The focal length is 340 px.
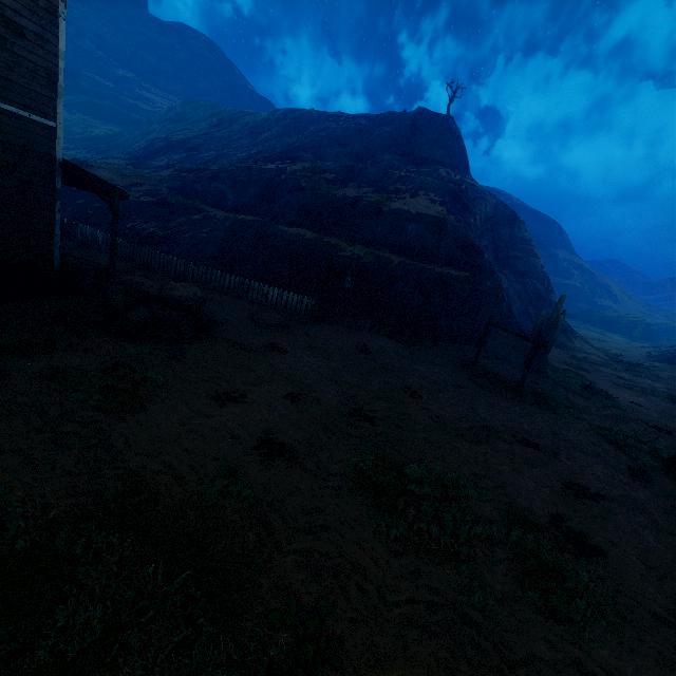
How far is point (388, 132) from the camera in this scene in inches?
1547

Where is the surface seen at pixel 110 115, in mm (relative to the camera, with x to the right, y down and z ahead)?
(-53833, -52584, 79938)

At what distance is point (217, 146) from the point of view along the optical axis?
149 ft

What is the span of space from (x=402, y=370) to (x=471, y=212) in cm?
2263

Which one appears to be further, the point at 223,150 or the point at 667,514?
the point at 223,150

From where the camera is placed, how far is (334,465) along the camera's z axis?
626 centimetres

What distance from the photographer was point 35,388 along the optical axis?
6.17m

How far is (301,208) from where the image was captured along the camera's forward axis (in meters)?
24.2

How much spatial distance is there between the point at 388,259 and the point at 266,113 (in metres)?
48.8

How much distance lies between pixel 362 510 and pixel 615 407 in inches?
603

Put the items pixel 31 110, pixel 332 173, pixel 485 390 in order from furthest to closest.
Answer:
pixel 332 173
pixel 485 390
pixel 31 110

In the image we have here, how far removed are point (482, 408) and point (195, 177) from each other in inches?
1195

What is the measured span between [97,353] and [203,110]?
2806 inches

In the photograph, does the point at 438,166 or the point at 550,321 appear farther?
the point at 438,166

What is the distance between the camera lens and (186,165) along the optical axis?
3697 cm

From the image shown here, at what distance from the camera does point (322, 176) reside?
29359 millimetres

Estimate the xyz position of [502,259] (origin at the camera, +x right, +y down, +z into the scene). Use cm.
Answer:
(1736, -832, 3572)

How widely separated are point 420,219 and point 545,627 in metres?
21.3

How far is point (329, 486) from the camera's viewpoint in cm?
571

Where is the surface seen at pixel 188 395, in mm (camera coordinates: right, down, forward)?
(-3185, 1227, 7203)

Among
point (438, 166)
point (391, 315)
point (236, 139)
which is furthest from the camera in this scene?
point (236, 139)

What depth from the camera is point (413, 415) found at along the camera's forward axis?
9094mm
